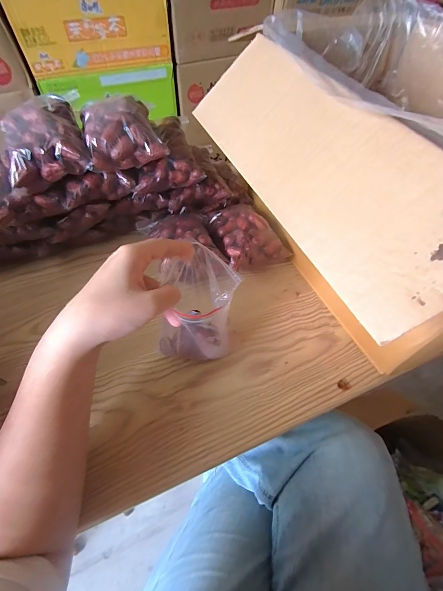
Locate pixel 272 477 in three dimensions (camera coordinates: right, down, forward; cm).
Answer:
(7.6, 26.9, 43.4)

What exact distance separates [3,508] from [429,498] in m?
0.928

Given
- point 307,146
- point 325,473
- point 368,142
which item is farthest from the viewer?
point 325,473

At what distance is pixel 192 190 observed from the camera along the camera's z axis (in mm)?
521

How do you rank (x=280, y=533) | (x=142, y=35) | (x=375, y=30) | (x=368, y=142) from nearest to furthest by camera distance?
(x=368, y=142) < (x=280, y=533) < (x=375, y=30) < (x=142, y=35)

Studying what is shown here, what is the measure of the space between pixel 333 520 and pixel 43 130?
64.0 centimetres

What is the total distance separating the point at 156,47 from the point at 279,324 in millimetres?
941

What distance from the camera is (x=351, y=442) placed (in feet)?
1.317

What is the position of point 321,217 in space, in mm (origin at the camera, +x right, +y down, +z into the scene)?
(104, -81, 302)

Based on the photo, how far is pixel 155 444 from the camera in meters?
0.372

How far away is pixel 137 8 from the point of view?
2.642 ft

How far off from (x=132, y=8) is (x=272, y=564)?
1278 millimetres

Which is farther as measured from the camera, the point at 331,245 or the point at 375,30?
the point at 375,30

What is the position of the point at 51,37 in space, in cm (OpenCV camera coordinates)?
(-45.9, -69.5, 79.0)

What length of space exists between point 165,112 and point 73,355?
1046 mm

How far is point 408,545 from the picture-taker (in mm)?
371

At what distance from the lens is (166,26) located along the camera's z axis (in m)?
0.855

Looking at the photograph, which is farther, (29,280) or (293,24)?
(29,280)

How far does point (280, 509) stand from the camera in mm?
448

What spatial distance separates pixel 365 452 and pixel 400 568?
0.413 ft

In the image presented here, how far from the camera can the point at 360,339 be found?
1.467 ft

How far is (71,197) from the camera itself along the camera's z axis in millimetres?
437

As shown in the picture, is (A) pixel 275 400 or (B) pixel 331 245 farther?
(A) pixel 275 400
